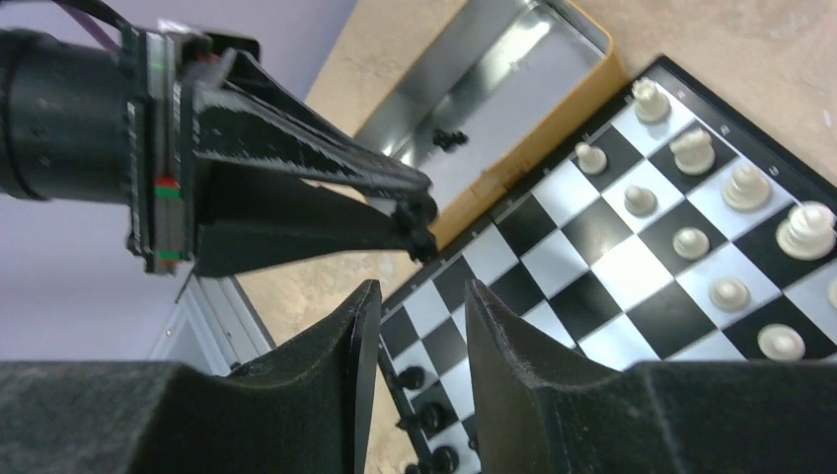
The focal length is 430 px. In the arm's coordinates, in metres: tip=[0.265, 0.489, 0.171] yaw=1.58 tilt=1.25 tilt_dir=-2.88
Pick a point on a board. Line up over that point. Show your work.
Board: at (579, 264)
Spot straight below the gripper: (563, 317)
Error right in the picture ≈ 0.013 m
Error up in the picture ≈ 0.031 m
Picture right, in the arm's axes = (cos(yaw), sin(yaw)) = (cos(1.58), sin(1.58)) = (-0.009, 1.000)
Picture up, in the arm's axes = (-sin(yaw), cos(yaw)) = (-1.000, -0.009)
Move = error right × picture right + error up × picture up = 0.013 × (-0.009, 1.000) + 0.031 × (-1.000, -0.009) = (-0.031, 0.013) m
Target = tip + move = (0.265, 0.489) + (-0.031, 0.013) = (0.234, 0.502) m
Distance to move = √((-0.031)² + 0.013²) = 0.034 m
Lined up before moving (within 0.02 m)? 0.034 ≥ 0.02, so no
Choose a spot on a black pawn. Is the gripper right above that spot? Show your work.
Black pawn: at (445, 451)
Spot straight below the gripper: (563, 317)
Error right in the picture ≈ -0.085 m
Error up in the picture ≈ -0.083 m
Picture right, in the arm's axes = (cos(yaw), sin(yaw)) = (cos(1.58), sin(1.58)) = (-0.009, 1.000)
Picture up, in the arm's axes = (-sin(yaw), cos(yaw)) = (-1.000, -0.009)
Move = error right × picture right + error up × picture up = -0.085 × (-0.009, 1.000) + (-0.083) × (-1.000, -0.009) = (0.084, -0.084) m
Target = tip + move = (0.265, 0.489) + (0.084, -0.084) = (0.349, 0.405) m
Distance to move = √(0.084² + (-0.084)²) = 0.119 m
Lined up (within 0.02 m)? 0.119 ≥ 0.02, so no
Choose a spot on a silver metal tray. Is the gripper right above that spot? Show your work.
Silver metal tray: at (515, 49)
Spot straight below the gripper: (563, 317)
Error right in the picture ≈ -0.021 m
Error up in the picture ≈ 0.203 m
Picture right, in the arm's axes = (cos(yaw), sin(yaw)) = (cos(1.58), sin(1.58)) = (-0.009, 1.000)
Picture up, in the arm's axes = (-sin(yaw), cos(yaw)) = (-1.000, -0.009)
Move = error right × picture right + error up × picture up = -0.021 × (-0.009, 1.000) + 0.203 × (-1.000, -0.009) = (-0.203, -0.023) m
Target = tip + move = (0.265, 0.489) + (-0.203, -0.023) = (0.062, 0.466) m
Distance to move = √((-0.203)² + (-0.023)²) = 0.204 m
Lined up (within 0.02 m)? 0.204 ≥ 0.02, so no
